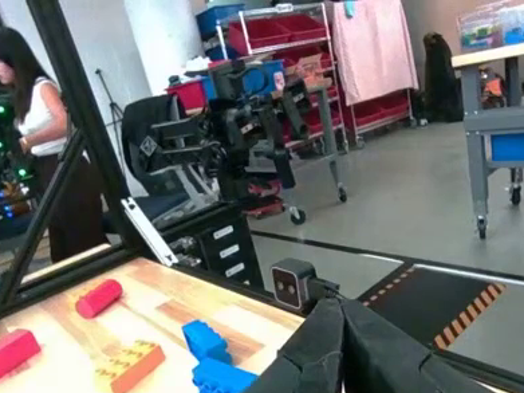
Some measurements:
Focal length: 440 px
Which is horizontally closer to the right edge of the image, the red block located at (x=12, y=350) or the blue brick located at (x=220, y=381)? the blue brick
If the blue brick located at (x=220, y=381) and the red block located at (x=12, y=350) traded places, would the blue brick located at (x=220, y=381) end up to the left or right of the red block located at (x=12, y=350)? left
